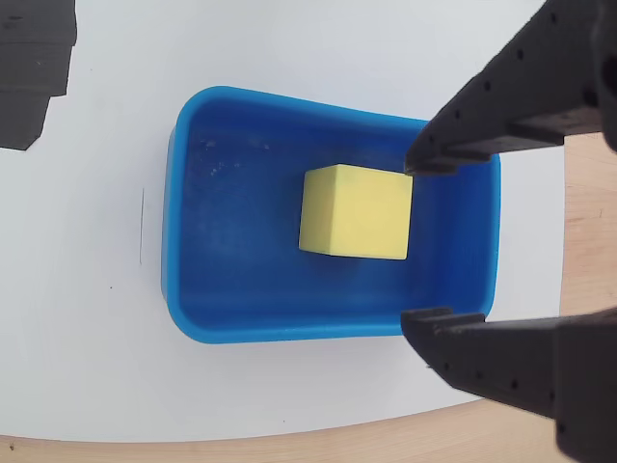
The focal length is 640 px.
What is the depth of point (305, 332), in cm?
22.3
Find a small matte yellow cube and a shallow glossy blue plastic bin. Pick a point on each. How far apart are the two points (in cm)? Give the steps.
Small matte yellow cube: at (354, 212), depth ≈ 23.2 cm
Shallow glossy blue plastic bin: at (199, 242), depth ≈ 24.4 cm
Gap in the image plane ≈ 6.1 cm
Depth gap = 24.4 − 23.2 = 1.2 cm
Straight-line distance = √(gap in the image plane² + depth gap²) = √(6.1² + 1.2²) = 6.2 cm
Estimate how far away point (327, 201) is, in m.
0.23
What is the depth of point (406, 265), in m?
0.29
